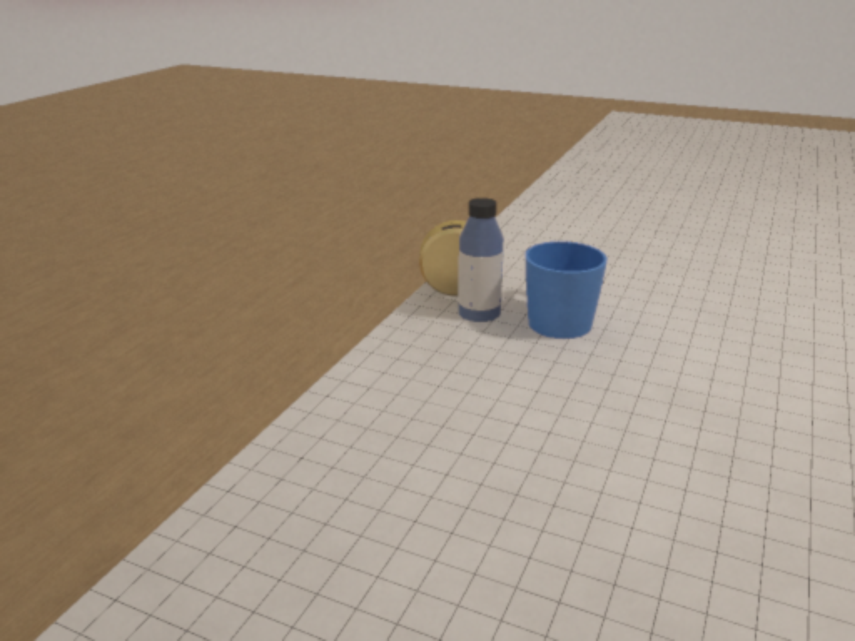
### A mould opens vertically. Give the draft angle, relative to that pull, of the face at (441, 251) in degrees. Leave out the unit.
0

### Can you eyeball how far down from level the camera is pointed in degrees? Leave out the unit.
28

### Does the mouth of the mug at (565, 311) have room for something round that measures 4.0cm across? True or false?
true

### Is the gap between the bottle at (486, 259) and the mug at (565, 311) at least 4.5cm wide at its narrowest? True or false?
false

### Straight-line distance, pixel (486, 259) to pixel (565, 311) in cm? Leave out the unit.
9.8

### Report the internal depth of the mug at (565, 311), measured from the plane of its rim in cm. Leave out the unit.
7.7

